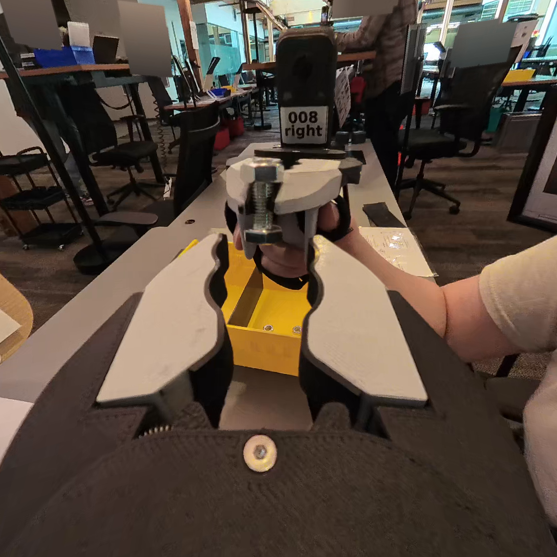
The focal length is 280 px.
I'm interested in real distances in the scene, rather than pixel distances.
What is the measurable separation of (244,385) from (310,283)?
0.365 meters

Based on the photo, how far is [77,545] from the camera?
0.043m

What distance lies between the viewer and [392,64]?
5.704 ft

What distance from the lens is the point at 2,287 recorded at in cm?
33.6

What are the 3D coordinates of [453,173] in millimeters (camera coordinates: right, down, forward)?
(1828, -1130, 2964)

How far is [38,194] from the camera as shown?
2.074 m

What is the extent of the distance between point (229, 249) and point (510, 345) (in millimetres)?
448

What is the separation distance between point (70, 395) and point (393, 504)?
6.7 centimetres

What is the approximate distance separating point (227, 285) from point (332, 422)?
562 mm

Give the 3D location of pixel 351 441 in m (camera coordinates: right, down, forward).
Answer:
(0.013, 0.029, 0.055)

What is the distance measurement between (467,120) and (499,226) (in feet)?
2.576

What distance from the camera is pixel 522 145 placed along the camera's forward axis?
335.4 centimetres

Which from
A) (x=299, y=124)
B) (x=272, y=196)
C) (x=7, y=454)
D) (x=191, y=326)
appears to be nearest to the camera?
(x=7, y=454)

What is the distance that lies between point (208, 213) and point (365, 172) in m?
0.714

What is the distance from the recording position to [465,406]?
0.065m

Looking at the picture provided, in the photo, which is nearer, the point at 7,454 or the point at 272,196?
the point at 7,454

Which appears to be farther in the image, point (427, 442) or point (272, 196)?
point (272, 196)

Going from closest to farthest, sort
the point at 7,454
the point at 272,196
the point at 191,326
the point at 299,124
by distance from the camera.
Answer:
the point at 7,454 < the point at 191,326 < the point at 272,196 < the point at 299,124

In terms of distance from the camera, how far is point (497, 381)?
541 millimetres

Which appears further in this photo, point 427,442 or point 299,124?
point 299,124

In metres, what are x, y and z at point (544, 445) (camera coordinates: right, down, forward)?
(0.261, 0.162, 0.303)

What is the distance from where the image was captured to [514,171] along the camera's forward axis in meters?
2.874

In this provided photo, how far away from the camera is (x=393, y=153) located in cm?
205.7
